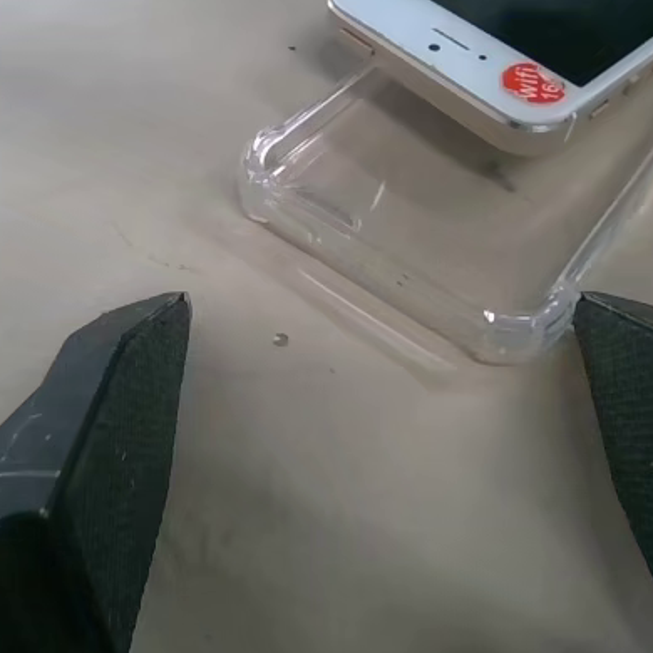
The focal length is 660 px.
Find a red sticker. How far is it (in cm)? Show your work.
Pixel: (526, 81)
Edge pixels: (505, 70), (560, 98)
Size in the image = sqrt((560 - 505)^2 + (98 - 70)^2) = 62 px
Physical size: about 1.1 cm
Distance = focal length * physical size / size in the image = 660 * 1.1 / 62 = 11.7 cm
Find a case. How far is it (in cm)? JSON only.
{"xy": [478, 240], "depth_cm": 11.4}
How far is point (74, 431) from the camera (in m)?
0.064
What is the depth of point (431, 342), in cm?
10.4
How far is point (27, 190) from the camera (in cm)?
12.2
